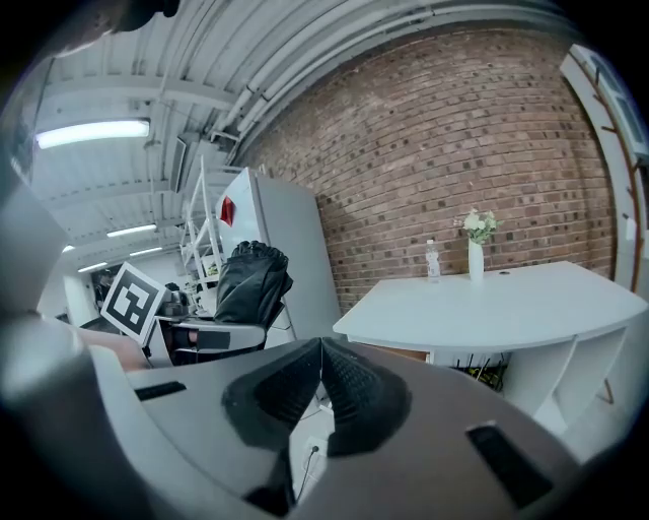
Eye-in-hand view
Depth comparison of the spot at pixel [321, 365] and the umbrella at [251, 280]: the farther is the umbrella at [251, 280].
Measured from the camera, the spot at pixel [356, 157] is 89.9cm away.
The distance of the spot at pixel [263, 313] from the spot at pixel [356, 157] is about 108.8cm.
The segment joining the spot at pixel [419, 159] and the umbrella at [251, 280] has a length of 101.6cm.
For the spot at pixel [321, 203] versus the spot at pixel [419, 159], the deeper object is the spot at pixel [321, 203].
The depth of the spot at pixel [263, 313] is 17.9cm.
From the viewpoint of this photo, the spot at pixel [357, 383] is 6.9cm away.
